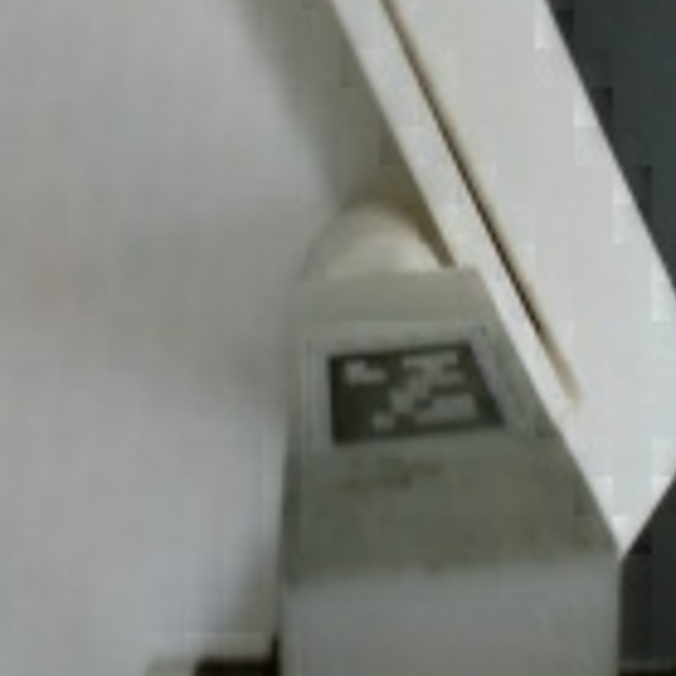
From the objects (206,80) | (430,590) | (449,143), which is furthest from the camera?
(206,80)

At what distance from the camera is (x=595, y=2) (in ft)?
0.529

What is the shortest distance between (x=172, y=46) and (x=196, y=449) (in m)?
0.049

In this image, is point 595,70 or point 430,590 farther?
point 595,70

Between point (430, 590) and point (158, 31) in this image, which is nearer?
point (430, 590)

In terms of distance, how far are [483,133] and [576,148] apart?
0.017 m

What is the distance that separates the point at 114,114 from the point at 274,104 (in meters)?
0.032

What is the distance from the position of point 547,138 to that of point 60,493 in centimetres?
11.0

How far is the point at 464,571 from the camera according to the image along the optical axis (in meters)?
0.069

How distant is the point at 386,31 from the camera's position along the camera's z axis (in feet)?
0.440

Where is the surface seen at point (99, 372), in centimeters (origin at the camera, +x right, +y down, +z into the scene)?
(-5.0, 0.4, 16.7)

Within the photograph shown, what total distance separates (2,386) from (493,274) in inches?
4.07

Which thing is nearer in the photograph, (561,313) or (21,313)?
(561,313)

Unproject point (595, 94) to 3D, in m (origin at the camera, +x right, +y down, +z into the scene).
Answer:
(0.056, -0.030, 0.164)

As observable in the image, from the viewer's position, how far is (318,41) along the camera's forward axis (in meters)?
0.160

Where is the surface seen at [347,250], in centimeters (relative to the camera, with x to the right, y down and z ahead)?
(0.2, -1.0, 15.2)

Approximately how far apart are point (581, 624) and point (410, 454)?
0.066 feet

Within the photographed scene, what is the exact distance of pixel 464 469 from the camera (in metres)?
0.078

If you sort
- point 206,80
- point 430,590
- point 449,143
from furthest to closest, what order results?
1. point 206,80
2. point 449,143
3. point 430,590

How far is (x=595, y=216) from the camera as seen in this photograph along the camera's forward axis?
0.140m

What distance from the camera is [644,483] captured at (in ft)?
0.485

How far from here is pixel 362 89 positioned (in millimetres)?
161

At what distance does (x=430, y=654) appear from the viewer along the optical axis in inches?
2.74
